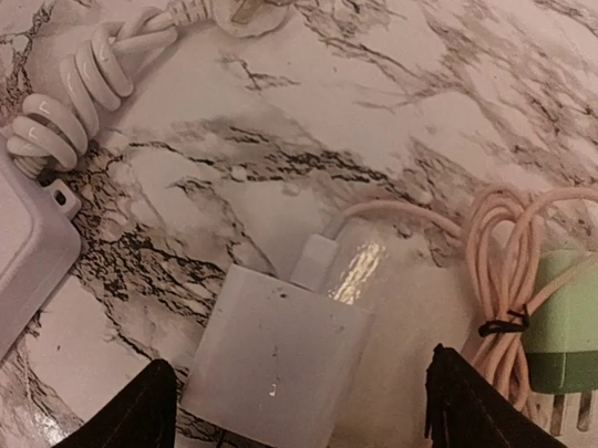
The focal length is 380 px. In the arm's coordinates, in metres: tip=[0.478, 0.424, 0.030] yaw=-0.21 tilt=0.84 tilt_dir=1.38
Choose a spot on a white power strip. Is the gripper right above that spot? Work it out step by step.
White power strip: pixel (11, 236)
Spot straight below the gripper: (296, 379)
Gap right in the picture ≈ -0.088 m
Gap up in the picture ≈ 0.037 m
Picture right, in the arm's axes = (cos(yaw), sin(yaw)) = (cos(-0.21), sin(-0.21)) = (0.978, -0.208)
Picture up, in the arm's axes = (-sin(yaw), cos(yaw)) = (0.208, 0.978)
Move = gap right × picture right + gap up × picture up = -0.088 × (0.978, -0.208) + 0.037 × (0.208, 0.978) = (-0.078, 0.054) m
Goal = tip + move = (0.478, 0.424) + (-0.078, 0.054) = (0.400, 0.478) m
Length of the move = √((-0.078)² + 0.054²) = 0.095 m
Lined up (within 0.02 m)? 0.095 ≥ 0.02, so no
